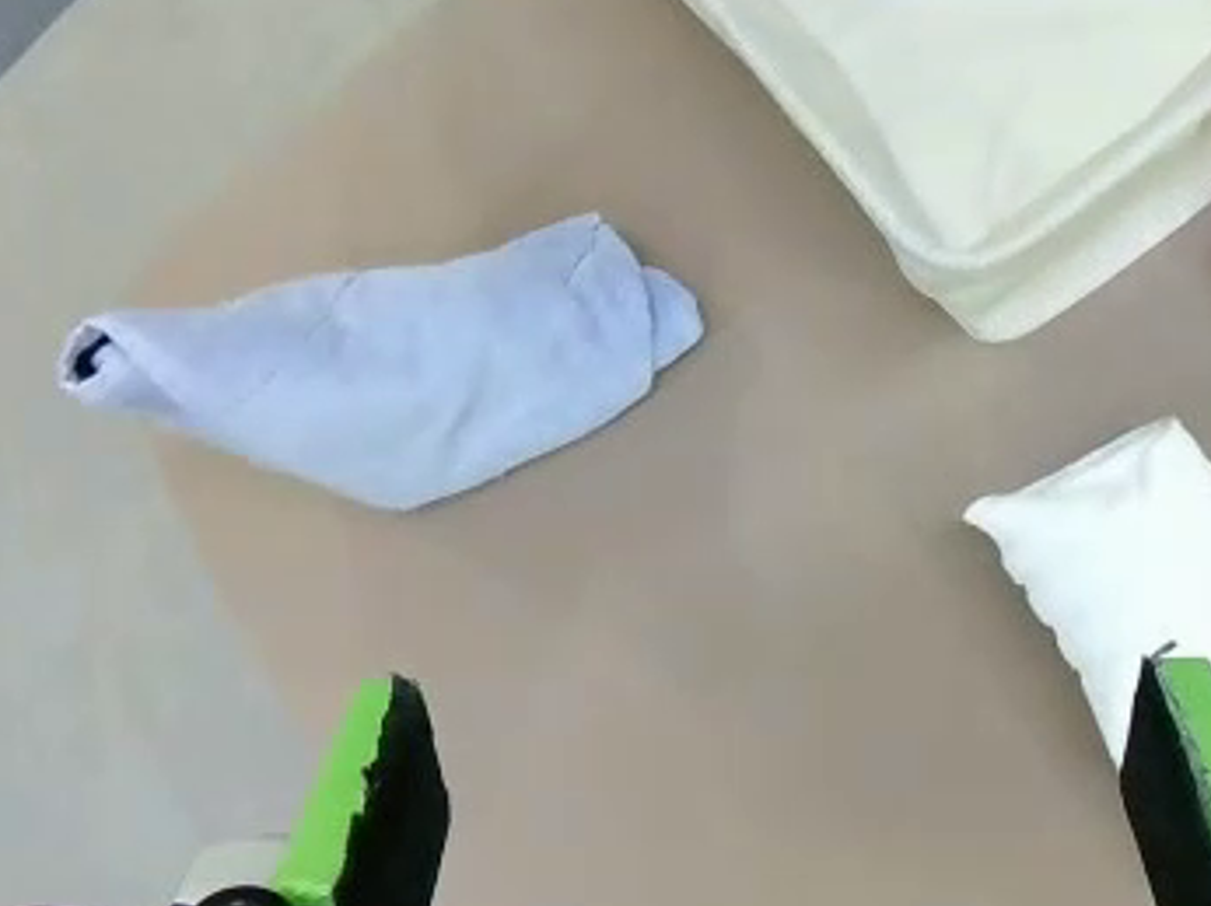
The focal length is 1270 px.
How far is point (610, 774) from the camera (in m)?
0.56
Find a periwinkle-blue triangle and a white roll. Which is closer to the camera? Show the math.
Periwinkle-blue triangle: pixel (383, 365), depth ≈ 49.1 cm
White roll: pixel (1170, 589), depth ≈ 44.5 cm
Comparison: 44.5 < 49.1
Closer to the camera: white roll
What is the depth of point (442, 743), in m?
0.59
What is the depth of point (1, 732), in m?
1.71
